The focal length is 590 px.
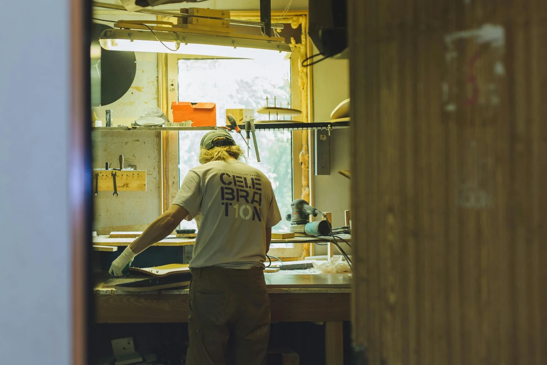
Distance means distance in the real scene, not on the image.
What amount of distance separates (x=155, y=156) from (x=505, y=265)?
14.3 feet

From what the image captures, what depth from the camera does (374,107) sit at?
1.53m

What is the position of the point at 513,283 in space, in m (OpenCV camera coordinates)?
(0.49, 0.20, 1.30)

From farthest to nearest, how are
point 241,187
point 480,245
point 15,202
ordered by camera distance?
point 241,187 → point 480,245 → point 15,202

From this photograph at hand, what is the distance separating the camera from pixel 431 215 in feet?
4.66

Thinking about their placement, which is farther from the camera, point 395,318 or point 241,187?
point 241,187

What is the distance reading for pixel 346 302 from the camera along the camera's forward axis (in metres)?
3.40

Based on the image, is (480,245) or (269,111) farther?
(269,111)

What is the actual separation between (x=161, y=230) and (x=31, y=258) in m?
2.19

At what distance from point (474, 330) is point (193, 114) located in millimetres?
3966

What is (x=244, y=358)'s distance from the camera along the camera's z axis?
124 inches

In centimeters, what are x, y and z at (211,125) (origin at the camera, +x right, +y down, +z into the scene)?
(-54, -49, 501)

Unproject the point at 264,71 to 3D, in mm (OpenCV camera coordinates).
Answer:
(-95, -1039, 5462)

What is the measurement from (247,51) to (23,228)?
315 centimetres

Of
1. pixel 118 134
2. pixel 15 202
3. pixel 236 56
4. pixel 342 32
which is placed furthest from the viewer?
pixel 118 134

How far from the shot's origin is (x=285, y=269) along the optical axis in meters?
4.55

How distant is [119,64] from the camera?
15.5 feet

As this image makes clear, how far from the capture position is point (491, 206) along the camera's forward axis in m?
1.32

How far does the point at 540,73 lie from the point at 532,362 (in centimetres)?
58

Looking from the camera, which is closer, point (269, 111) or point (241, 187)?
point (241, 187)

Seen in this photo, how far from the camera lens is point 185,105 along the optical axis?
505cm

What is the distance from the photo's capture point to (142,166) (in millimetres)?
5336

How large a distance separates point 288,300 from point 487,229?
2162 mm
